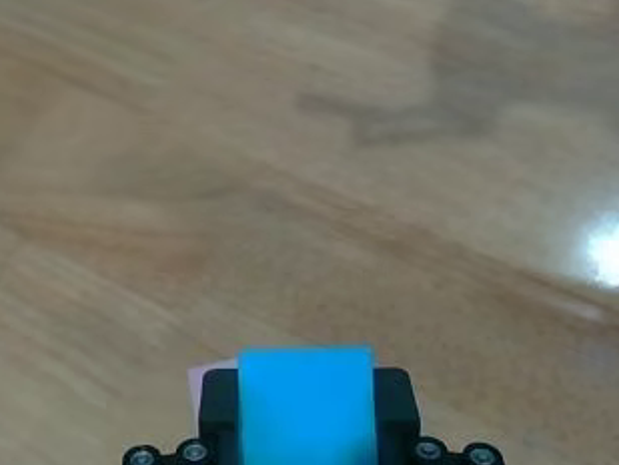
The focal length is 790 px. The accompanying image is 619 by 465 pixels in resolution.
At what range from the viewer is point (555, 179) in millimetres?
330

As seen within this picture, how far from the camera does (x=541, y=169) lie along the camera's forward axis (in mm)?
332

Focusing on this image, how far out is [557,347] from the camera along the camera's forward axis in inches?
11.70

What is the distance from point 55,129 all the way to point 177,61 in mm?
65

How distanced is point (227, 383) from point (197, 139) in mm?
189

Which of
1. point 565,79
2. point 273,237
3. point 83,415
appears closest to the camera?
point 83,415

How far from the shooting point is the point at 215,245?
1.048 ft

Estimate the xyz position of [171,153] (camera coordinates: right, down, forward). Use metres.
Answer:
(-0.061, -0.035, 0.340)

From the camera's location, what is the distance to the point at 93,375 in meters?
0.29

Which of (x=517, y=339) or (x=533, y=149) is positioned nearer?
(x=517, y=339)

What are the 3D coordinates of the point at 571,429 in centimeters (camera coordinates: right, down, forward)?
(9.1, 6.8, 28.3)

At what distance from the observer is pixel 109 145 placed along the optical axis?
343 millimetres

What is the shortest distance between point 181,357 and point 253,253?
50mm

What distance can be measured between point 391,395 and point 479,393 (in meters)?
0.13

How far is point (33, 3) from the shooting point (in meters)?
0.38

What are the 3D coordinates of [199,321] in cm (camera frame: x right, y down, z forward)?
(-4.3, 3.4, 30.4)

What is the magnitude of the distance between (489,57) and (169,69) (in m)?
0.15

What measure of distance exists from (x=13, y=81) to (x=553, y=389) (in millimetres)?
271

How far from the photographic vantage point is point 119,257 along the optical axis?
31.7 cm

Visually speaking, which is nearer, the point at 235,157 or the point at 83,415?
the point at 83,415

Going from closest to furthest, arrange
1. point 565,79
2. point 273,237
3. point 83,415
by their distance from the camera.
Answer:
point 83,415 < point 273,237 < point 565,79

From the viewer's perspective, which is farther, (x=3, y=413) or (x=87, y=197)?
(x=87, y=197)

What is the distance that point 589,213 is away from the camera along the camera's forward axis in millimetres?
322
